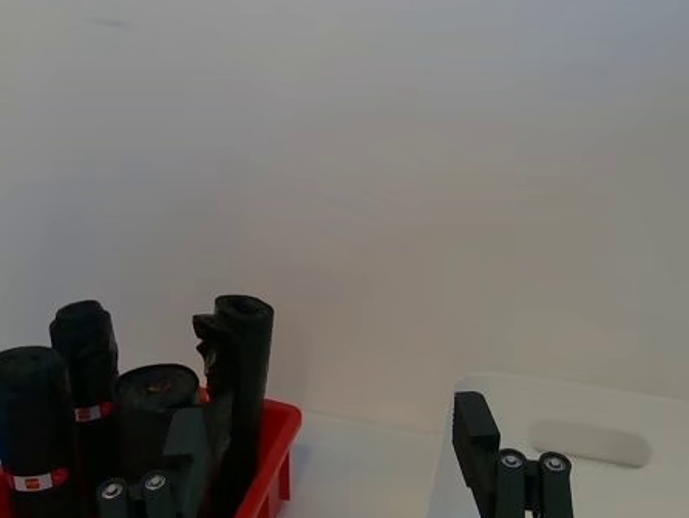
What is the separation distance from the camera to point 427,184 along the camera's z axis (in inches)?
19.48

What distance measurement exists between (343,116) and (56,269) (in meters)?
0.348

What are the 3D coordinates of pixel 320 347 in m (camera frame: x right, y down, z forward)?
(-0.023, 0.082, 0.574)

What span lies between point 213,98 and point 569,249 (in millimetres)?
317

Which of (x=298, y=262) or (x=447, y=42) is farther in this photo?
(x=298, y=262)

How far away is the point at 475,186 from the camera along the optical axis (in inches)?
19.13

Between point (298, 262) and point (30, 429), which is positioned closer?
point (30, 429)

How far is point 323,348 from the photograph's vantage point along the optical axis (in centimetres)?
57.4

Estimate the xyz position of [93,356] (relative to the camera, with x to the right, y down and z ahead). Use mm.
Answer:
(-171, 66, 408)

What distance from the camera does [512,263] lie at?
50.1 cm

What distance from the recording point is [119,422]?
1.047 feet

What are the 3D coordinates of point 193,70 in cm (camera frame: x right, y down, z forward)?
(-12.9, -16.1, 50.7)

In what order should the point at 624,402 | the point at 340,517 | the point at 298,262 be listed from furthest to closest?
the point at 298,262, the point at 340,517, the point at 624,402

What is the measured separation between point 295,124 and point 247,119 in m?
0.043

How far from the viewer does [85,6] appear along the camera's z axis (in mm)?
509

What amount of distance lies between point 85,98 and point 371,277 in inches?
12.12

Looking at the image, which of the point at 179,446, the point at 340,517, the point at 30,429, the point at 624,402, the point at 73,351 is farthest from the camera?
the point at 340,517

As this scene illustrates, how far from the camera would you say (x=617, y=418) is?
0.434 metres

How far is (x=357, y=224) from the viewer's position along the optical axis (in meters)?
0.522

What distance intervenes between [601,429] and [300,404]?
10.95 inches

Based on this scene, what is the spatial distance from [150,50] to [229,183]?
0.133 metres

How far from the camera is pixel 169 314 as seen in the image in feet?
1.977

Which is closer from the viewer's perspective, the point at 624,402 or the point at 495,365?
the point at 624,402
